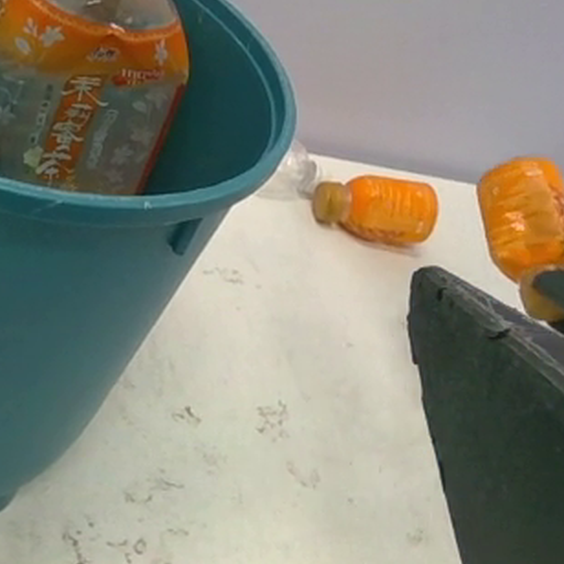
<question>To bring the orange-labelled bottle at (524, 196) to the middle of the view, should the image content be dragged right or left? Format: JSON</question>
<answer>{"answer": "left"}</answer>
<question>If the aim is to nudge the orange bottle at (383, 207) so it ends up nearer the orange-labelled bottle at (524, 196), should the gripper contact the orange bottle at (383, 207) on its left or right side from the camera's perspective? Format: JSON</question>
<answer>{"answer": "left"}</answer>
